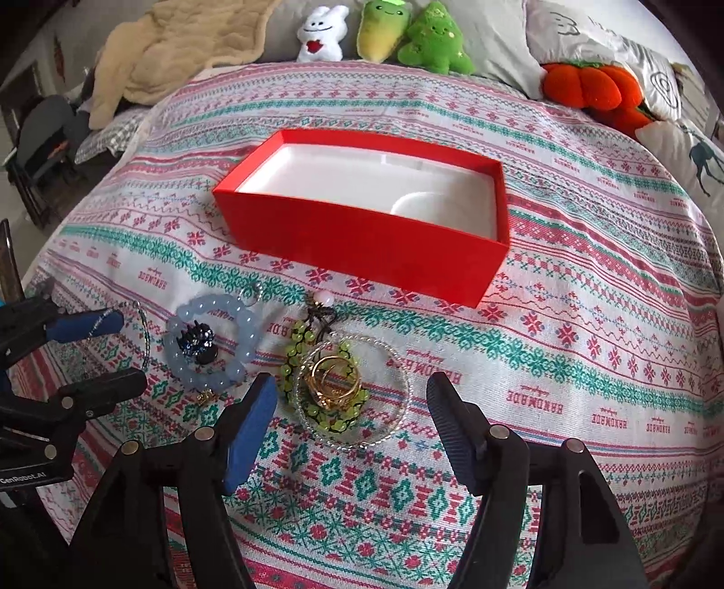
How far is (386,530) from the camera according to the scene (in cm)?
9.2

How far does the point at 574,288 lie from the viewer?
159mm

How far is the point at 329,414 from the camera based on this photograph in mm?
132

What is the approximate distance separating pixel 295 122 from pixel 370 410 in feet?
1.029

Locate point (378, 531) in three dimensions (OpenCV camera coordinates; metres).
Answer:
(0.011, 0.098, 0.092)

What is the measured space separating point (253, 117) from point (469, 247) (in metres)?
0.334

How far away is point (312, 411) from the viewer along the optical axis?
5.31 inches

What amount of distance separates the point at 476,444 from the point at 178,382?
0.539 ft

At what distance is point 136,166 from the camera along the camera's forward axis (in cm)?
27.3

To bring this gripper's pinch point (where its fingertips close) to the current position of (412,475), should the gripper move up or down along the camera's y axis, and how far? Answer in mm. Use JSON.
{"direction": "down", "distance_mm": 44}

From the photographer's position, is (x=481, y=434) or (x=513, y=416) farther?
(x=513, y=416)

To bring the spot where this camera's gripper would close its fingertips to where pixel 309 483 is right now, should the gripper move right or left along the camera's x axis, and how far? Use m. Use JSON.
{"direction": "left", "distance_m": 0.022}

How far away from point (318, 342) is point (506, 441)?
0.108 metres

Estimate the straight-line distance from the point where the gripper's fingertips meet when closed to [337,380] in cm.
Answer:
1.6

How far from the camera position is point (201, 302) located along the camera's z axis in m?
0.172

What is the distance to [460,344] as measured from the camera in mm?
142

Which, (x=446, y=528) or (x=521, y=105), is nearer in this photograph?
(x=446, y=528)

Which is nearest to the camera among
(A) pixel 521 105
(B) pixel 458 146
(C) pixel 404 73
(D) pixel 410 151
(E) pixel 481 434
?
(E) pixel 481 434

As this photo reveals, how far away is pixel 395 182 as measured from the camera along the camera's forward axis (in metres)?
0.176

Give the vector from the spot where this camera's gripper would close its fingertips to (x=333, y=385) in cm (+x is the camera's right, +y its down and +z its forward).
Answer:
(-1.2, 0.5, 1.1)

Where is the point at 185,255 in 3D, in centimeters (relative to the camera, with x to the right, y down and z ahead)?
(-13.1, -3.9, 18.5)

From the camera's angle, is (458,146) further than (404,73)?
No

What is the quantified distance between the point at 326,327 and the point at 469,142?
274 millimetres

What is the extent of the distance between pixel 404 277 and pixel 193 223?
178mm

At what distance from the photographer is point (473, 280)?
0.143 meters

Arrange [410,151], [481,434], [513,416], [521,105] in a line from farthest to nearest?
[521,105] → [410,151] → [513,416] → [481,434]

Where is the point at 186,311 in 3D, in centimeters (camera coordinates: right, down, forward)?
(-11.7, 0.4, 16.8)
